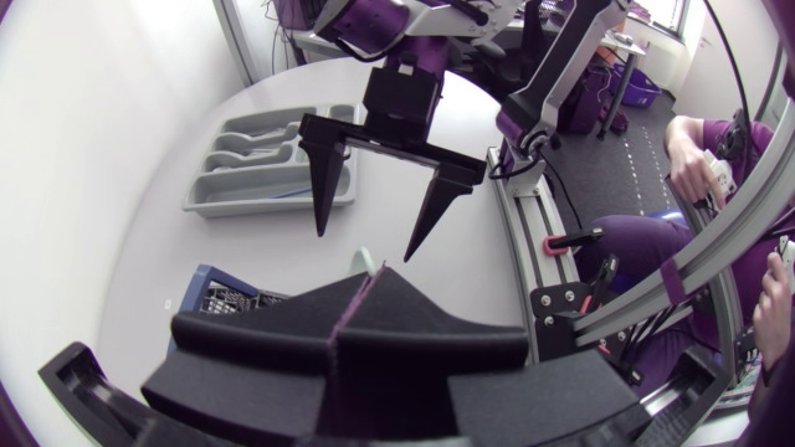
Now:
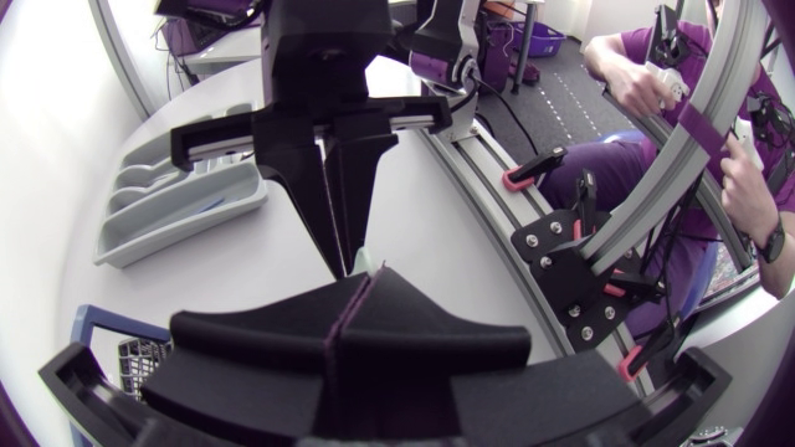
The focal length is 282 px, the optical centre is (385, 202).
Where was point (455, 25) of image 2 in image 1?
[540, 102]
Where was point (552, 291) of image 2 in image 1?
[543, 346]
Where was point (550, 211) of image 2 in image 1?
[572, 281]
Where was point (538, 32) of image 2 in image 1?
[636, 81]
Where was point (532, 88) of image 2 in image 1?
[617, 138]
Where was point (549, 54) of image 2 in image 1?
[642, 105]
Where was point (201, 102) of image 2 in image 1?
[306, 86]
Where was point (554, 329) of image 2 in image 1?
hidden
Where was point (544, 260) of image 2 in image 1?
[548, 319]
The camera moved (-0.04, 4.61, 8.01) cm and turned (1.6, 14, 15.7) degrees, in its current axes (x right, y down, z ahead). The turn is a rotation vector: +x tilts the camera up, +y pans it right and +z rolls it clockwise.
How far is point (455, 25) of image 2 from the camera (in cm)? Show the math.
In image 1: (540, 102)
Lens distortion: too large to triangulate
Depth: about 27.4 cm
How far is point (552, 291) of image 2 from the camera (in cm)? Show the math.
In image 1: (543, 346)
Lens distortion: too large to triangulate
Depth: about 23.2 cm
